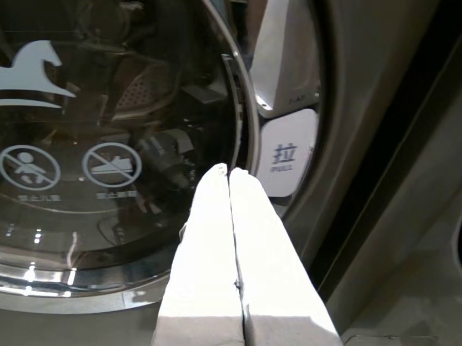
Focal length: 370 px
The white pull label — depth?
~33.3 centimeters
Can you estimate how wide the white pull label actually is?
~4.9 centimeters
